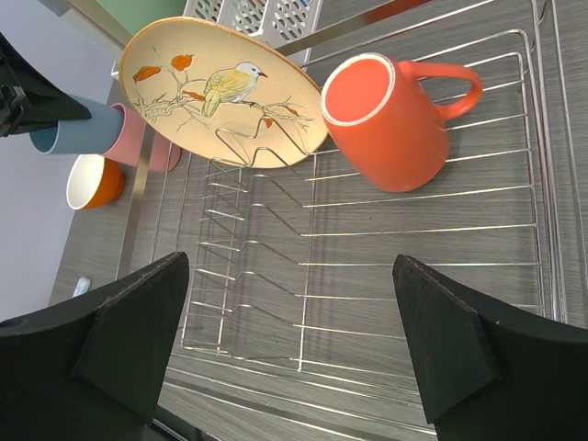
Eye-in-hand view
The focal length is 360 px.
- If two balls were rolled at equal speed straight from the camera, one to the grey-blue cup and one to the orange ceramic mug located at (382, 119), which object would be hit later, the orange ceramic mug or the grey-blue cup?
= the grey-blue cup
- If I want to set a napkin beside the orange ceramic mug on the side away from the grey-blue cup, which side of the orange ceramic mug is that in the image, left or right?
= right
- If the camera pans steadily, which direction, left or right, makes the grey-blue cup drop out of view soonest?
= right
- If the camera fired its flash, would the grey-blue cup catch less of that light than the orange ceramic mug?
= yes
- Going to the orange ceramic mug and then back again, does the gripper move rightward first, in the camera's view?
= yes
